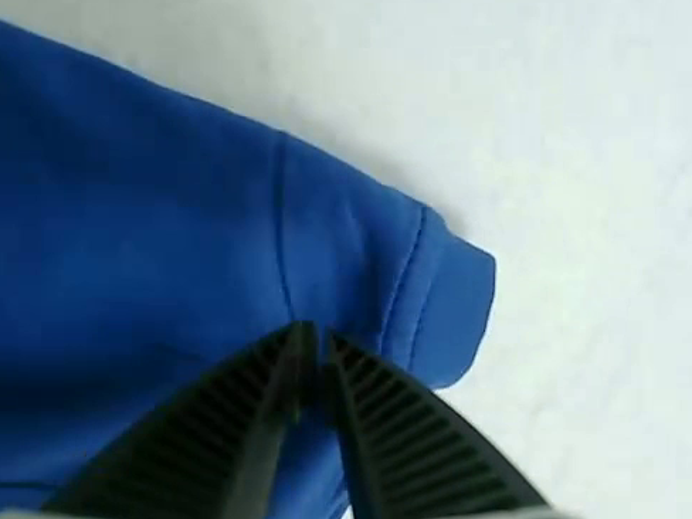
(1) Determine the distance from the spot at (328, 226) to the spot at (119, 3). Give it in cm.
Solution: 7.5 centimetres.
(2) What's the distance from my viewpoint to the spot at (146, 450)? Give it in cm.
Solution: 9.3 centimetres.
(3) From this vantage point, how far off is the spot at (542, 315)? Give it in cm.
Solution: 18.9 centimetres.
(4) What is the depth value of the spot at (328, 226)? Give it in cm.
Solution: 15.3 centimetres.
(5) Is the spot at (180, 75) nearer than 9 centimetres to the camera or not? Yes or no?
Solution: No.
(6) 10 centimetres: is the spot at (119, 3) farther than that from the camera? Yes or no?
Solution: Yes.
